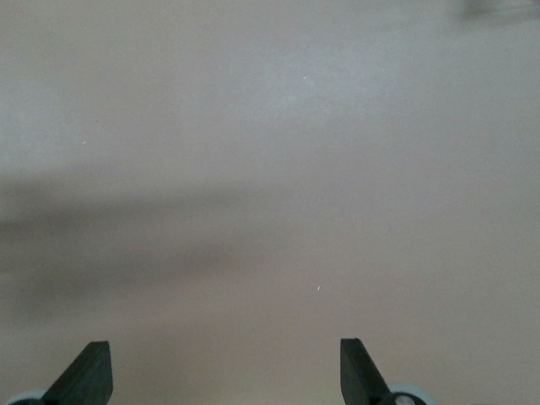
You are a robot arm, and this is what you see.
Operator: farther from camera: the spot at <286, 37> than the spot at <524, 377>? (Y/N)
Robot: N
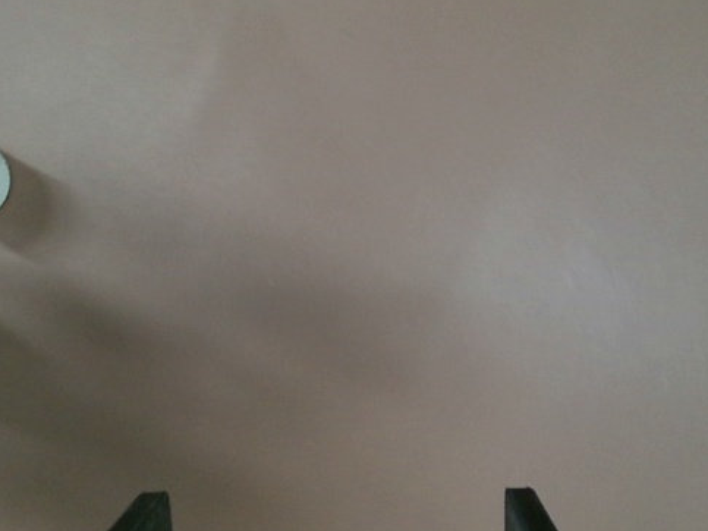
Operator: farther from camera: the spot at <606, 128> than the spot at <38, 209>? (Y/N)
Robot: N
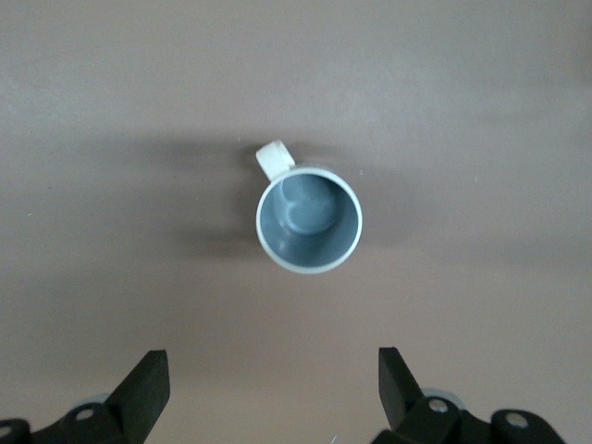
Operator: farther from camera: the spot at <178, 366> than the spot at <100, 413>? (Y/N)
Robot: Y
